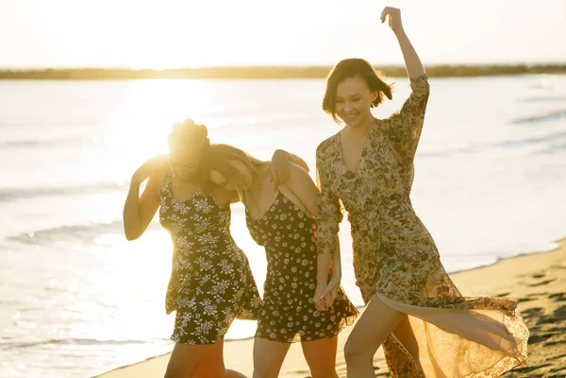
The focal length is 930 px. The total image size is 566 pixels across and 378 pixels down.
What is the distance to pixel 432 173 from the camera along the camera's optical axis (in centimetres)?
2233

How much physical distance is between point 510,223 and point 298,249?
9789 millimetres

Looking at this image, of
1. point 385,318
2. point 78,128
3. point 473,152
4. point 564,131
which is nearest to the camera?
point 385,318

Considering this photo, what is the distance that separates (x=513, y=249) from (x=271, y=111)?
46.9 metres

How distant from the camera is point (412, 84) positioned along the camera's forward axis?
4738 mm

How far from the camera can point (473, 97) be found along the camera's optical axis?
6619 cm

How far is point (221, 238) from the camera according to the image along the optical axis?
17.1 ft

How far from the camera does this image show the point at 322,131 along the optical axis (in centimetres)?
3959

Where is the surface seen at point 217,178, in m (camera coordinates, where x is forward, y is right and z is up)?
(5.13, -0.36, 0.06)

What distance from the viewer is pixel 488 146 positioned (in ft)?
97.3

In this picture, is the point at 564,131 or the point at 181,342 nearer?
the point at 181,342

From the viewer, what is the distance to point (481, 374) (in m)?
4.90

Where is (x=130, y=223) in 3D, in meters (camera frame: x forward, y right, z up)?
(5.32, -0.87, -0.20)

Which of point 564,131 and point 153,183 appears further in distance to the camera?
point 564,131

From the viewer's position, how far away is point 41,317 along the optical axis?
376 inches

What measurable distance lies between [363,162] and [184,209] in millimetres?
1046

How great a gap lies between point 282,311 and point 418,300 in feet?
2.47

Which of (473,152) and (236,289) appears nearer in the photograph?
(236,289)

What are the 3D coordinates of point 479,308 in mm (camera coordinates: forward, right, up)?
(4770, 1009, -612)

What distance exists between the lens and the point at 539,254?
11.5m

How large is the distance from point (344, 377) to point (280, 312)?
2.09m

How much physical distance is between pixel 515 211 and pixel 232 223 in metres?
4.68

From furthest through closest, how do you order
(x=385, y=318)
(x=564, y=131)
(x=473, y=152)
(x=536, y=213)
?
(x=564, y=131)
(x=473, y=152)
(x=536, y=213)
(x=385, y=318)
